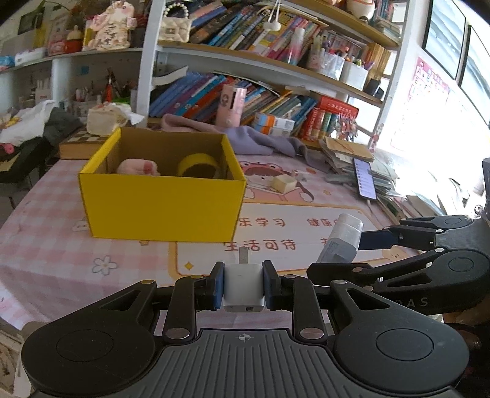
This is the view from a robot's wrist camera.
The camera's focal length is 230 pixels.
less depth (the small cream box near (285, 184) vs the yellow cardboard box near (162, 208)) - the yellow cardboard box
the small white charger plug near (243, 285) distance from the small cream box near (285, 184) - 45.3 centimeters
the phone near (364, 179) distance from the pink plush toy near (138, 167) - 65.3 centimeters
